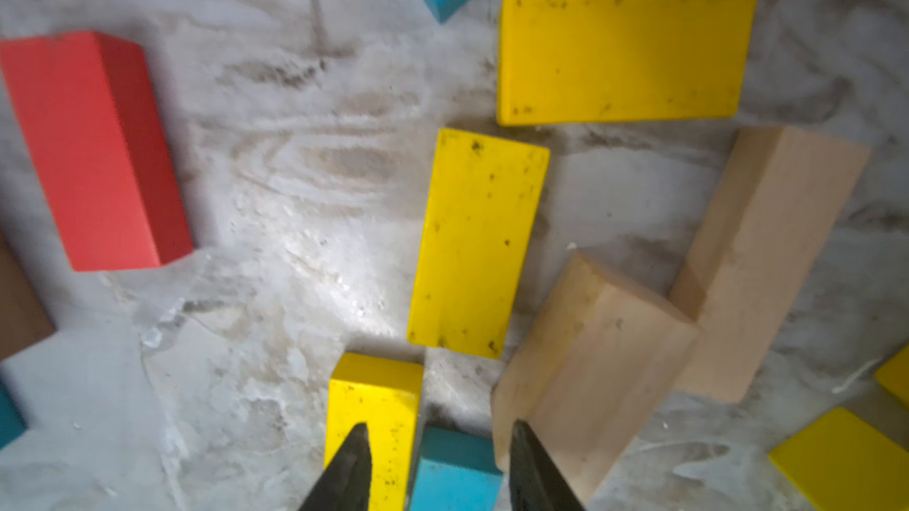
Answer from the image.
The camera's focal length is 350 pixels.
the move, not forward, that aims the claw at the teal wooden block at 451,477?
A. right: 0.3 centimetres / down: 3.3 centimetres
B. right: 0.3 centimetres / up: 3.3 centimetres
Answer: A
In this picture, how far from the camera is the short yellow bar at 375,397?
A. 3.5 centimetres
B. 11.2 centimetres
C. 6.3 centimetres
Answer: B
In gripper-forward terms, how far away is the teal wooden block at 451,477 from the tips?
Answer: 1.1 centimetres
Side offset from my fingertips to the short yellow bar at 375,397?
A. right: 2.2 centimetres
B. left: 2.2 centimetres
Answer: B
